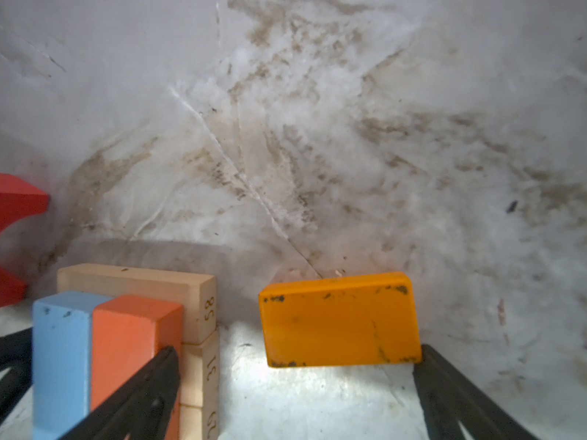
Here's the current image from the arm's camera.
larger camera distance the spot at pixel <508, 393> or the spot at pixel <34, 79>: the spot at pixel <34, 79>
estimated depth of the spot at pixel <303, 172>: 4.2 in
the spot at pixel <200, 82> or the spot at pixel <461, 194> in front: the spot at pixel <461, 194>
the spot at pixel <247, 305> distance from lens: 4.5 in
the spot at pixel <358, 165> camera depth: 4.0 in
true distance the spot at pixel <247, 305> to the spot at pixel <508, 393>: 4.3 in
